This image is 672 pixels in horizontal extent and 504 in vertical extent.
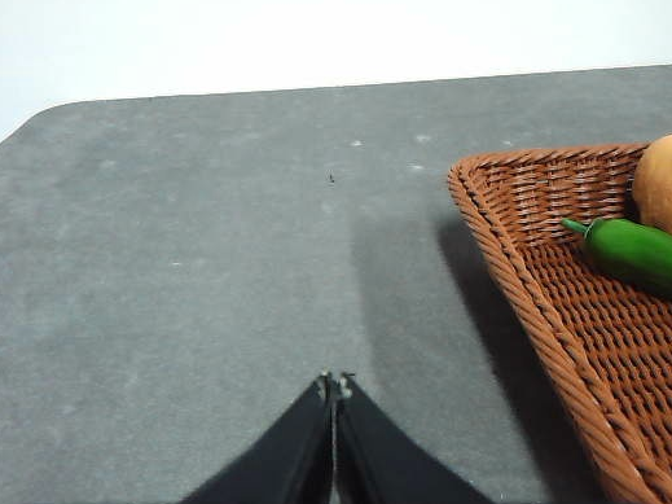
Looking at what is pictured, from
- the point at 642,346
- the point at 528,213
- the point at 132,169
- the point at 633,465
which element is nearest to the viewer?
the point at 633,465

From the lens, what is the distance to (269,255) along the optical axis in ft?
1.319

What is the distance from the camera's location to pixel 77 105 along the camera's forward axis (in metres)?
0.719

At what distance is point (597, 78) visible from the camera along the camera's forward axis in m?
0.715

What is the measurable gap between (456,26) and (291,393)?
0.565 metres

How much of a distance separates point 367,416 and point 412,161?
17.45 inches

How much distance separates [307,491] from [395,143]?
0.503 m

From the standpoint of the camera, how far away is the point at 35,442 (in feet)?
0.880

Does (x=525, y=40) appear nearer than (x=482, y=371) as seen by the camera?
No

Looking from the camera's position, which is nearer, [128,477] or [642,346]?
[128,477]

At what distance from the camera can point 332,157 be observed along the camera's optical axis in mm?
544

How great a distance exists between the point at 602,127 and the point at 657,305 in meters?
0.314

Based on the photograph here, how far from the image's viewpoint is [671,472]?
22.4 cm

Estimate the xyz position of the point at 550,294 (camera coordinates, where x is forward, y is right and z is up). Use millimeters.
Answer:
(331, 121, -24)

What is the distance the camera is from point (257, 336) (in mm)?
328

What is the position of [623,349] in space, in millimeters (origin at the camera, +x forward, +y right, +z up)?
(287, 140, -48)

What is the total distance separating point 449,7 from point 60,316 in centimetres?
56.1

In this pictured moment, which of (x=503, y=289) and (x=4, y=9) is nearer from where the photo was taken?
(x=503, y=289)

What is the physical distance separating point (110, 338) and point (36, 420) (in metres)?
0.062

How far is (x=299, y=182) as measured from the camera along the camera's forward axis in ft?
1.648

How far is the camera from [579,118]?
60.0 centimetres

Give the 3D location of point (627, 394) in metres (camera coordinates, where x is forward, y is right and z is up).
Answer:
(0.261, 0.130, -0.064)

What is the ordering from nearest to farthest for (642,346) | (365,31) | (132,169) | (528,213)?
(642,346) < (528,213) < (132,169) < (365,31)
